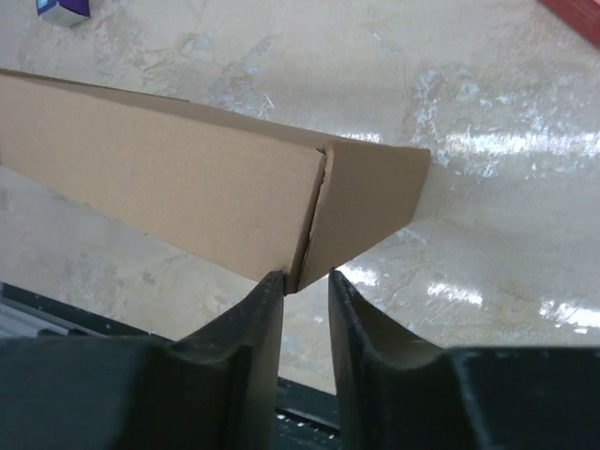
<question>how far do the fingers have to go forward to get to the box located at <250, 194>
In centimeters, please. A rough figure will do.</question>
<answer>2 centimeters</answer>
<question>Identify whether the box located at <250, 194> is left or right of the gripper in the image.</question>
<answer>Left</answer>
